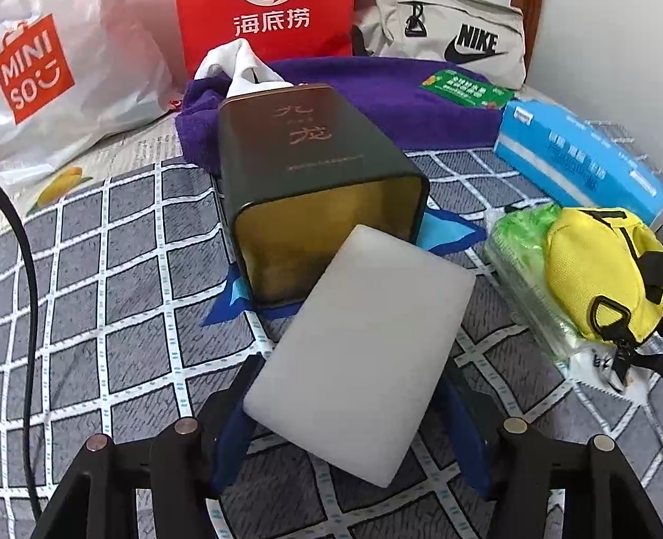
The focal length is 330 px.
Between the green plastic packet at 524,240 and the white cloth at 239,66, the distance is 278 mm.
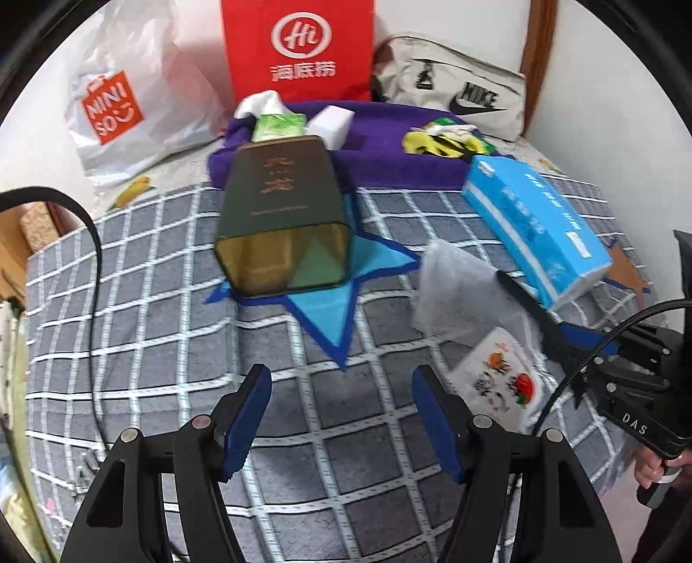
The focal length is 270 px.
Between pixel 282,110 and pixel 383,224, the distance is 207 mm.
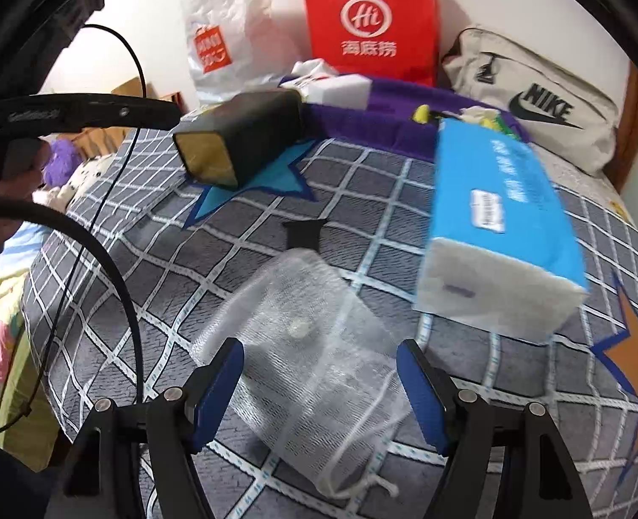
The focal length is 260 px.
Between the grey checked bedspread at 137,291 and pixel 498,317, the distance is 233 mm.
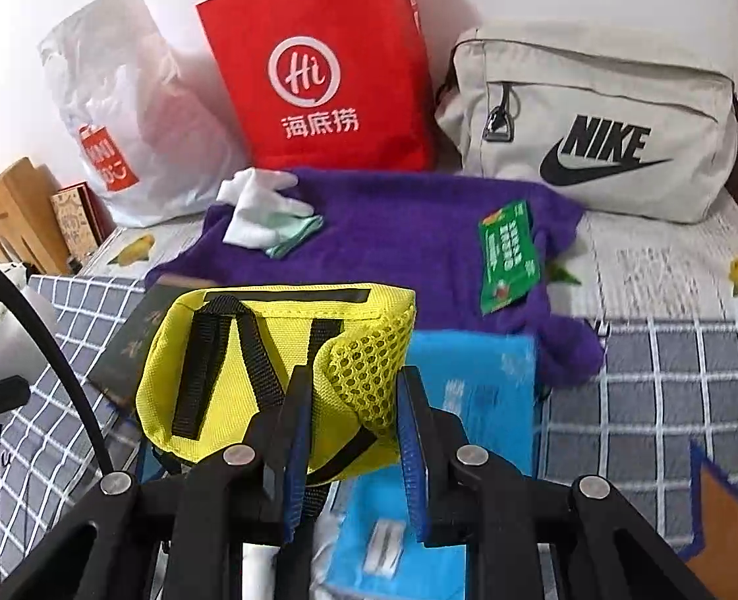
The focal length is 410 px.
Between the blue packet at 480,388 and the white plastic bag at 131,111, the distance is 462 mm.
